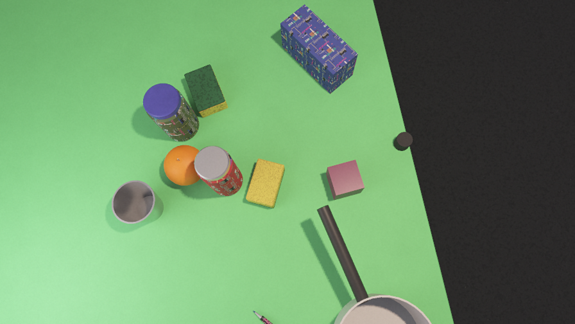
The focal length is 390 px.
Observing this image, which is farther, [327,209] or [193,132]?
[193,132]

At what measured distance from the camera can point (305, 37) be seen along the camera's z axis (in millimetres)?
792

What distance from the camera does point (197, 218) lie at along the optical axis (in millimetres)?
793

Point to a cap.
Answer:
(403,141)

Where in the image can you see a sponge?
(205, 90)

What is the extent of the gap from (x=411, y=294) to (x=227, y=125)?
1.644ft

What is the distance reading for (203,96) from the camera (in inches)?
32.29

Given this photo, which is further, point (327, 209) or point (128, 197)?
point (128, 197)

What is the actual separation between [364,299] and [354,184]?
0.206m

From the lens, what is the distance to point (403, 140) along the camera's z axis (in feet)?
2.586

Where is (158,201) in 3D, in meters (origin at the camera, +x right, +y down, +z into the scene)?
(-0.248, 0.076, 0.750)

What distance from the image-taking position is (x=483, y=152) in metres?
1.517

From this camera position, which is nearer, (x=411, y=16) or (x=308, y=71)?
(x=308, y=71)

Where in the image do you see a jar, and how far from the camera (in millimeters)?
(218, 170), 663 millimeters

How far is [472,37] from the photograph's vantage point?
1650 millimetres

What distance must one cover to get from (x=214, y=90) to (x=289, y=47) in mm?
190

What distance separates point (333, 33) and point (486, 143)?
1.019 m

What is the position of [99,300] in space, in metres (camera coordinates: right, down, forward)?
(-0.364, 0.268, 0.758)

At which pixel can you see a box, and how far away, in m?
(317, 48), 0.784 m

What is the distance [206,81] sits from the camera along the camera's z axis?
0.829m

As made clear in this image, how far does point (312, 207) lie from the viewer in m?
0.789
